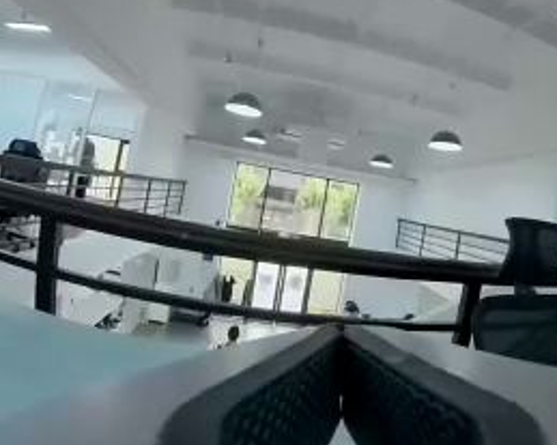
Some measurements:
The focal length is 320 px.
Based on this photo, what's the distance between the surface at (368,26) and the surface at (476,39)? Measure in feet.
I get 5 ft.
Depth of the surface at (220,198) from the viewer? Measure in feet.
The surface at (220,198) sits about 23 ft away.
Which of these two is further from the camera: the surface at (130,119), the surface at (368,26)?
The surface at (130,119) is further away.
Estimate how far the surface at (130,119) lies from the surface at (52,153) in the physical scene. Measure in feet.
Approximately 4 ft.
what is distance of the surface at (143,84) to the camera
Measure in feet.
It's roughly 14 ft from the lens.
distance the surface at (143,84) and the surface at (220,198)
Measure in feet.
It comes to 10 ft.
